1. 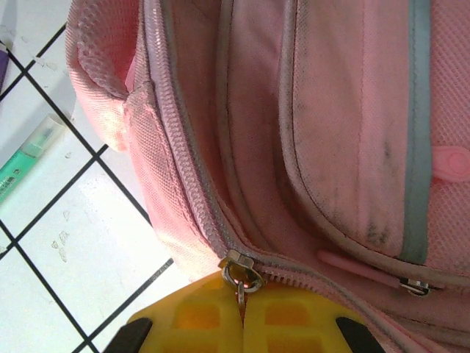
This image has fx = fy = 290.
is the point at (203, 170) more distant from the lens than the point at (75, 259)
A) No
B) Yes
A
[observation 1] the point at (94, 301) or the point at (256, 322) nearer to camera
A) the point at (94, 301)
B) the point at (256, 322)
B
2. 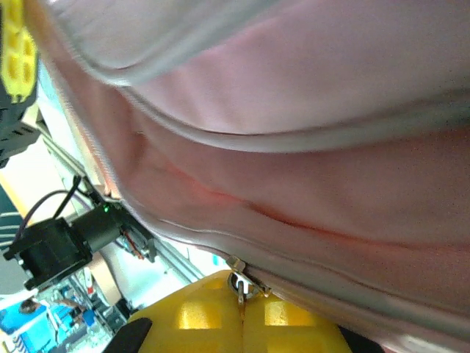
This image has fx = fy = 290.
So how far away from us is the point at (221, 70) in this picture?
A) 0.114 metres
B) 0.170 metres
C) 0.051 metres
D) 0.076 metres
A
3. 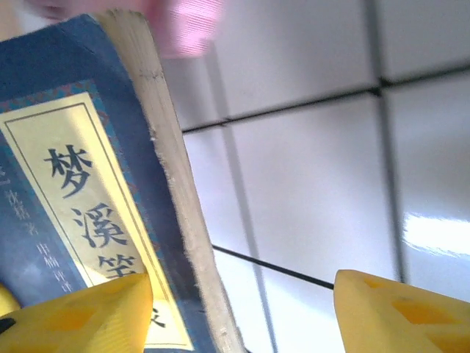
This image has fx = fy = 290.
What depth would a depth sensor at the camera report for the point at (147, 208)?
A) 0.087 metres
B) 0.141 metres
A
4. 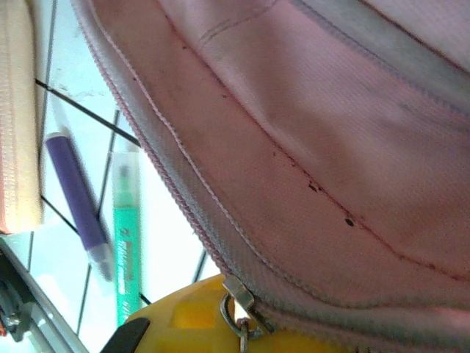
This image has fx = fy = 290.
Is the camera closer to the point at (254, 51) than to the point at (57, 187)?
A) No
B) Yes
B
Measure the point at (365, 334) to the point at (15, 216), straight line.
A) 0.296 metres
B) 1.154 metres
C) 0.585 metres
A
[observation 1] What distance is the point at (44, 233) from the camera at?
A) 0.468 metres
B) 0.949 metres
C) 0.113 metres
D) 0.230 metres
D
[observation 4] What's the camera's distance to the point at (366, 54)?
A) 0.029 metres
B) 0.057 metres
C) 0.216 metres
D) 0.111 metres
D
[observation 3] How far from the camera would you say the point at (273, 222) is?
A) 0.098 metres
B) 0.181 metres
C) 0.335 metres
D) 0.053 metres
B
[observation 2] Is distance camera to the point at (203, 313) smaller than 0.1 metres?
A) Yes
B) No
A
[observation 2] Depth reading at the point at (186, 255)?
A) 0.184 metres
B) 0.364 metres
B
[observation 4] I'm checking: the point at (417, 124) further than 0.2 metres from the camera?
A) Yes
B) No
B
